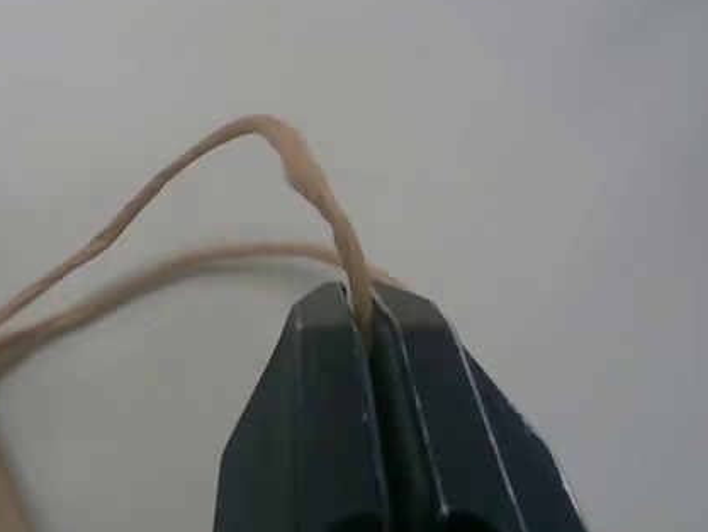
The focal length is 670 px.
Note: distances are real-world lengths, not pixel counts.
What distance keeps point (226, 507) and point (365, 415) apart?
0.054 ft

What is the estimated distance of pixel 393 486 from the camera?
67 mm

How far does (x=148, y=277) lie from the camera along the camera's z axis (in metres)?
0.12

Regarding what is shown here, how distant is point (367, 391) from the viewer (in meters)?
0.07

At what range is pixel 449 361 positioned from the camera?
0.237ft

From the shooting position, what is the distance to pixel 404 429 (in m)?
0.07

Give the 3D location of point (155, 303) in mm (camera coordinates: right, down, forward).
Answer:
(-36, 7, 118)

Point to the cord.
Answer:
[314,199]

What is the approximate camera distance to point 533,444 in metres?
0.07

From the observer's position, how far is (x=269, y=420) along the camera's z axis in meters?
0.07

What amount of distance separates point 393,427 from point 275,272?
53mm

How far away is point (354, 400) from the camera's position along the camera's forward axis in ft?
0.22

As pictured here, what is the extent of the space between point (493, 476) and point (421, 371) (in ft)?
0.04

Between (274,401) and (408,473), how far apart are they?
0.59 inches

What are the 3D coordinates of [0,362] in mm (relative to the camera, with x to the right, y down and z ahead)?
(-63, 18, 114)
